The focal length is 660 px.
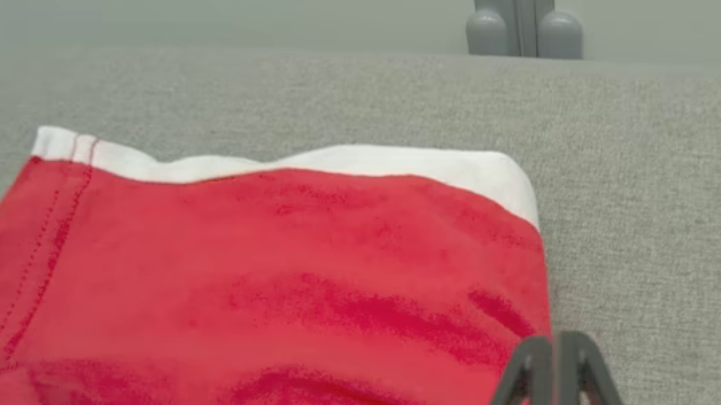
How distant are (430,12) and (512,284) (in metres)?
0.516

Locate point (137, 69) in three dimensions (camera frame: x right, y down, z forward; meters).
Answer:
(-0.112, -0.067, 0.394)

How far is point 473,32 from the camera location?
0.642m

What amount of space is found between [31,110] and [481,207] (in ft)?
0.873

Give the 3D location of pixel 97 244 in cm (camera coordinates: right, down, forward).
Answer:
(-7.2, 1.3, 20.9)

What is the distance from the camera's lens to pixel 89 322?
0.612 ft

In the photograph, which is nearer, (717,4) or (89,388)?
(89,388)

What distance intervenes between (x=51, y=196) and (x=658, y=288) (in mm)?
185

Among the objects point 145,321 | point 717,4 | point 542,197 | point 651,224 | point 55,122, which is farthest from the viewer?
point 717,4

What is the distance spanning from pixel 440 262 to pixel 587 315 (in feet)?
0.186

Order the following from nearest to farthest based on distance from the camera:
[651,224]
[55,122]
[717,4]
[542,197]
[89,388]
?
[89,388]
[651,224]
[542,197]
[55,122]
[717,4]

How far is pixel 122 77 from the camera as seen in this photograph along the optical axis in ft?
1.273

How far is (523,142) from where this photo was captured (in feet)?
0.902

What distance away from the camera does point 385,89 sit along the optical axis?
331mm

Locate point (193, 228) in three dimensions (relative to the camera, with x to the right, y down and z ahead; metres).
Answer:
(-0.046, 0.008, 0.204)

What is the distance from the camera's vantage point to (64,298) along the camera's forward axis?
19.7 centimetres

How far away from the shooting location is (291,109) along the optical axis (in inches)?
12.95

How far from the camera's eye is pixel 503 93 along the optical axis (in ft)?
1.013

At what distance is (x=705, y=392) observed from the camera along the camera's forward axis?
169 mm

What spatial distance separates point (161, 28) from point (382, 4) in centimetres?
25.2

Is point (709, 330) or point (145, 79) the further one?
point (145, 79)

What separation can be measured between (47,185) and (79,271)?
3.3 centimetres

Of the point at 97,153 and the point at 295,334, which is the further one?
the point at 97,153
